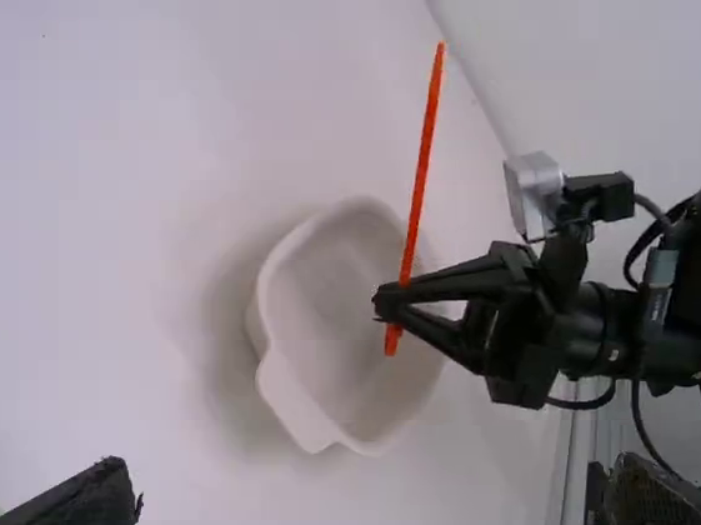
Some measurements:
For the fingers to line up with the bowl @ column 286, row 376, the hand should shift 44 mm to the left.
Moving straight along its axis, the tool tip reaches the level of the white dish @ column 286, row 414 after 128 mm.
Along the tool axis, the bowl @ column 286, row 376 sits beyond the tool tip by 142 mm.
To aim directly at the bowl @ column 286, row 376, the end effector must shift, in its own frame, down.
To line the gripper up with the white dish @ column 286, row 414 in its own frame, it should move 42 mm to the left and 86 mm down.
